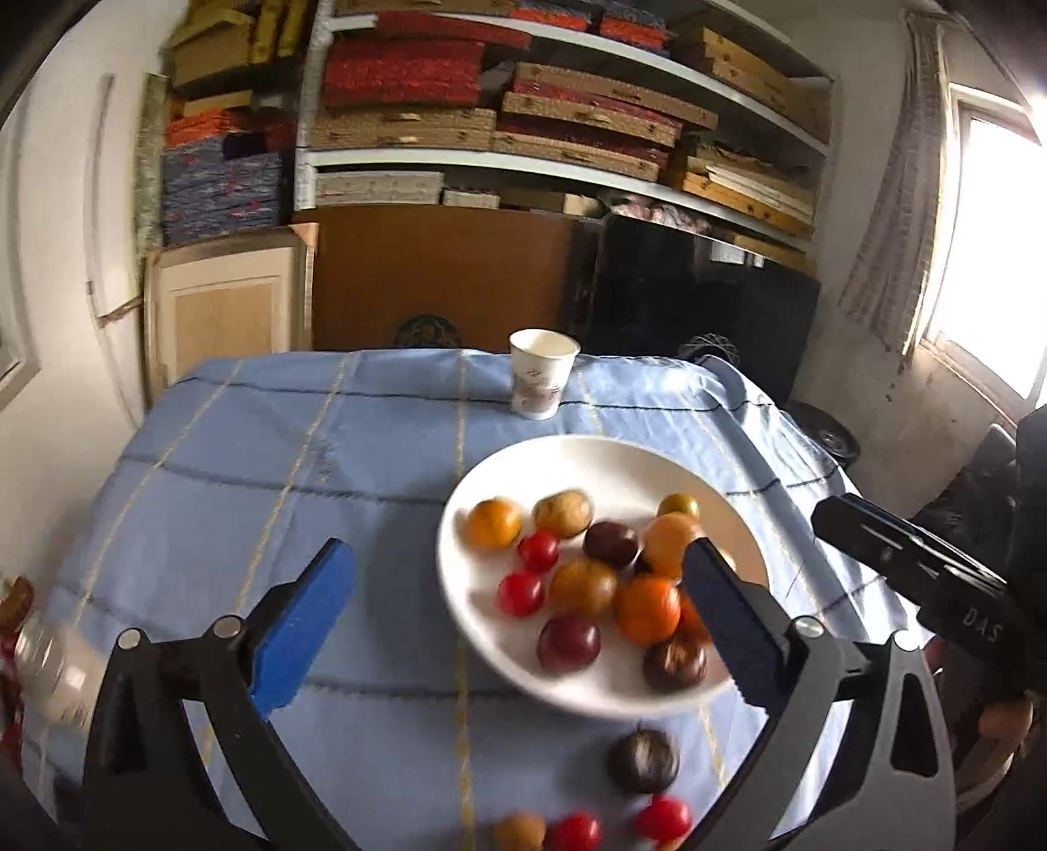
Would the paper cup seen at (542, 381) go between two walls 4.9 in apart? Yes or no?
Yes.
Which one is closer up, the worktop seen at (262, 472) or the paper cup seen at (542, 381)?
Looks like the worktop.
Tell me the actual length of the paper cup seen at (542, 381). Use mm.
I make the paper cup seen at (542, 381) about 105 mm.
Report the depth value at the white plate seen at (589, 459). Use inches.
I'd say 14.7 in.
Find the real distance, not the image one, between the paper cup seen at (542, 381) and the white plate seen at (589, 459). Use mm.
Just about 104 mm.
